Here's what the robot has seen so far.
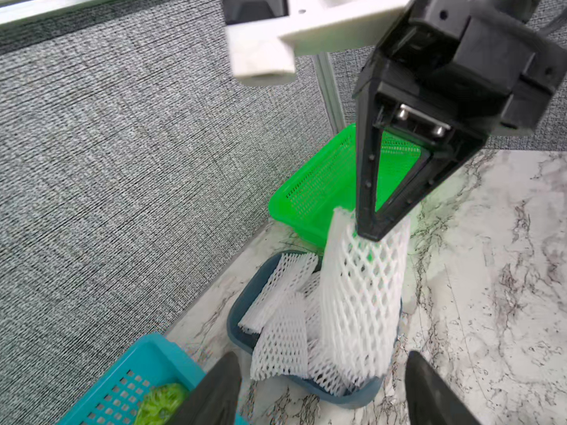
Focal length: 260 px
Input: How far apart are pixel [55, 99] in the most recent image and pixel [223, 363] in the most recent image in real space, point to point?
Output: The actual distance between pixel [55, 99] in the most recent image and pixel [223, 363] in the most recent image is close to 18.6 inches.
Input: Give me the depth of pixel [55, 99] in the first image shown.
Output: The z-distance from the camera to pixel [55, 99] in the first image shown is 16.0 inches.
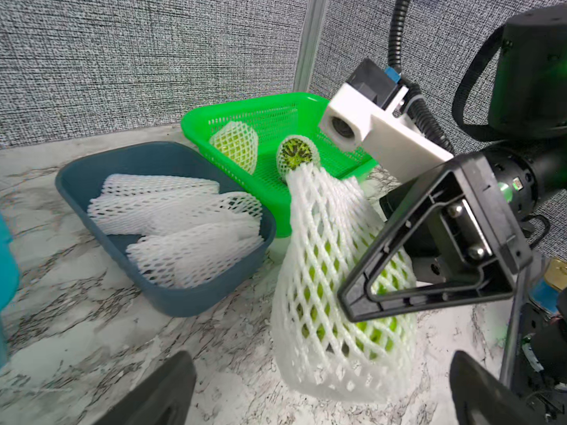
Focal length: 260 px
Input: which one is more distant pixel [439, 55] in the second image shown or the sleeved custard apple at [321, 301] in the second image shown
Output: Out of pixel [439, 55] in the second image shown and the sleeved custard apple at [321, 301] in the second image shown, the one further from the camera is pixel [439, 55] in the second image shown.
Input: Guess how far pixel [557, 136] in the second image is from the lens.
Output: The estimated depth of pixel [557, 136] in the second image from the camera is 5.4 inches.
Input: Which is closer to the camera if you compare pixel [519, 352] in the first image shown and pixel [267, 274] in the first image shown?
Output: Between pixel [267, 274] in the first image shown and pixel [519, 352] in the first image shown, the nearer to the camera turns out to be pixel [519, 352] in the first image shown.
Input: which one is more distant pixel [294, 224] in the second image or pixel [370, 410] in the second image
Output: Out of pixel [294, 224] in the second image and pixel [370, 410] in the second image, the one further from the camera is pixel [370, 410] in the second image.
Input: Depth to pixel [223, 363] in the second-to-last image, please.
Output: The camera is separated from pixel [223, 363] in the second-to-last image by 3.4 inches.
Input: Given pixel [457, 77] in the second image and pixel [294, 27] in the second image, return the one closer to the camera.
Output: From the camera's viewpoint, the closer of pixel [457, 77] in the second image and pixel [294, 27] in the second image is pixel [457, 77] in the second image.
